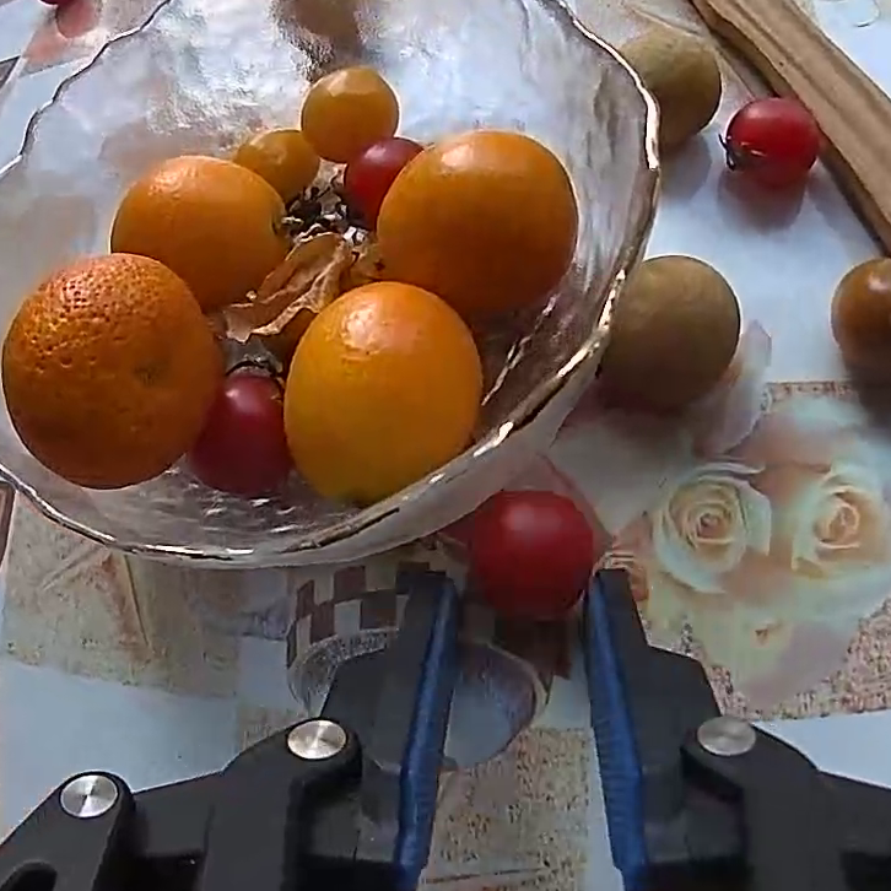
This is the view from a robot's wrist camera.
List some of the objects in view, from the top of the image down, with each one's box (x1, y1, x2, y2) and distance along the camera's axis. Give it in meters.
- brown kiwi fruit: [620, 28, 722, 156], 0.146 m
- orange fruit: [301, 66, 399, 162], 0.146 m
- red cherry tomato: [724, 97, 820, 190], 0.141 m
- orange fruit: [232, 129, 320, 201], 0.148 m
- orange fruit: [376, 130, 578, 318], 0.119 m
- red cherry tomato: [342, 136, 422, 227], 0.141 m
- orange fruit: [110, 156, 290, 310], 0.129 m
- orange fruit: [1, 254, 222, 488], 0.096 m
- brown kiwi fruit: [600, 255, 741, 412], 0.123 m
- orange fruit: [285, 282, 482, 504], 0.110 m
- red cherry tomato: [191, 371, 292, 497], 0.122 m
- red cherry tomato: [469, 490, 598, 620], 0.115 m

